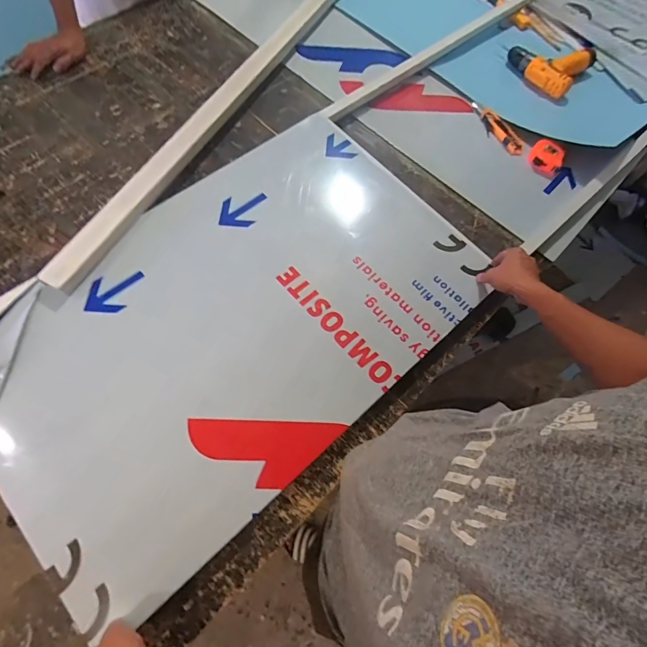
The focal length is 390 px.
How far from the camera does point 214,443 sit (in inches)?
23.68

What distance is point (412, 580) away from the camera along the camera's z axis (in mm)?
286

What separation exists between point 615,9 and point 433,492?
61.58 inches

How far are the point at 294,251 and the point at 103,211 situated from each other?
1.183 ft

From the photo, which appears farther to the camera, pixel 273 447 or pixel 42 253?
pixel 42 253

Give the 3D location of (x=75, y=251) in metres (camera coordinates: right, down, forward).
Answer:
(-0.438, -0.127, 0.697)

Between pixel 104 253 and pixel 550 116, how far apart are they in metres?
1.14

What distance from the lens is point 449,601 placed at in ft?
0.79

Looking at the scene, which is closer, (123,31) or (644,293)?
(123,31)

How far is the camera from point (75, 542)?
544 millimetres

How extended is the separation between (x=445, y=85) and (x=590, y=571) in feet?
3.73

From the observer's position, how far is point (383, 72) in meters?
1.03

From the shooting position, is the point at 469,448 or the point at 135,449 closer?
the point at 469,448

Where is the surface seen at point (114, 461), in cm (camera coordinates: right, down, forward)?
(-32.2, 21.2, 60.7)

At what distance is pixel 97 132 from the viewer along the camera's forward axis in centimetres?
89.3

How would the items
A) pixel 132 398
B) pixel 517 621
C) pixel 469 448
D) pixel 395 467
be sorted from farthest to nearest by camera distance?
pixel 132 398 → pixel 395 467 → pixel 469 448 → pixel 517 621

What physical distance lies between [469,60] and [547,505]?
1156mm

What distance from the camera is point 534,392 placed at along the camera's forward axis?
1614 millimetres

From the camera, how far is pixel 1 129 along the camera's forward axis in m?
0.88

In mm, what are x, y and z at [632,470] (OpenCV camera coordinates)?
(173, 82, 216)

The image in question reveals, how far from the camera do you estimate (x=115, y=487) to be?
23.25 inches

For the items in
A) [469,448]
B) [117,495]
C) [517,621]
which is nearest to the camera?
[517,621]

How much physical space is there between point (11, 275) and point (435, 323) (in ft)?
2.57
